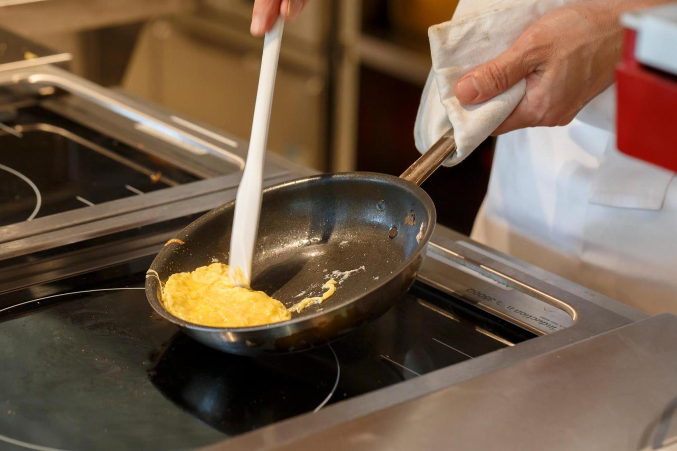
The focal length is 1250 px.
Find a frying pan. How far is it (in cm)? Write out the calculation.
Position in the image: (316, 252)
Edge pixels: (156, 311), (432, 206)
Apparent size = √((432 - 156)² + (311 - 206)²) = 295 px
True size ≈ 24.1 cm
Depth = focal length × true size / apparent size = 1250 × 24.1 / 295 = 102.1 cm
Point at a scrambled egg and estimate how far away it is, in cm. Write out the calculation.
Position in the image: (226, 299)
Edge pixels: (163, 294), (329, 296)
Apparent size = √((329 - 163)² + (296 - 294)²) = 166 px
True size ≈ 12.7 cm
Depth = focal length × true size / apparent size = 1250 × 12.7 / 166 = 95.6 cm
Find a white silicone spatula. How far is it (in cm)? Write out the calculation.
Position in the image: (254, 164)
Edge pixels: (236, 284), (279, 18)
Apparent size = √((279 - 236)² + (284 - 18)²) = 269 px
True size ≈ 21.4 cm
Depth = focal length × true size / apparent size = 1250 × 21.4 / 269 = 99.4 cm
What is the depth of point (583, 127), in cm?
123.2
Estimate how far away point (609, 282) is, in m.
1.23
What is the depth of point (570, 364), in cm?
86.1
